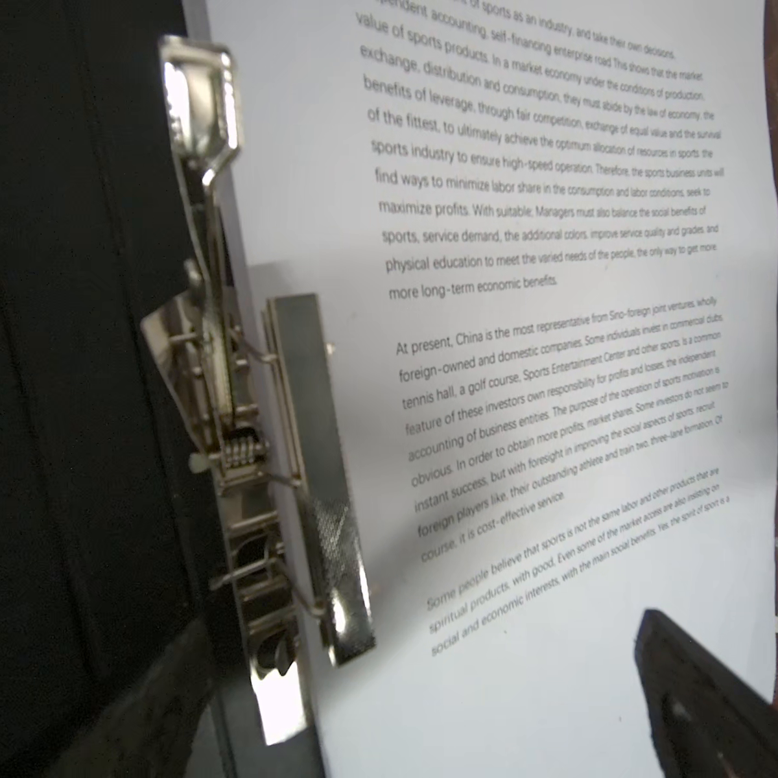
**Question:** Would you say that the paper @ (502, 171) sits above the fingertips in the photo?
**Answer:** yes

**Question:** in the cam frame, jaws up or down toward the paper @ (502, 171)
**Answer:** up

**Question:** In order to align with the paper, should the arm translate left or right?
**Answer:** right

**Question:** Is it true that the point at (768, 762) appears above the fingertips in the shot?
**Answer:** no

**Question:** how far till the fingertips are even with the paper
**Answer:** ~8.0 centimetres

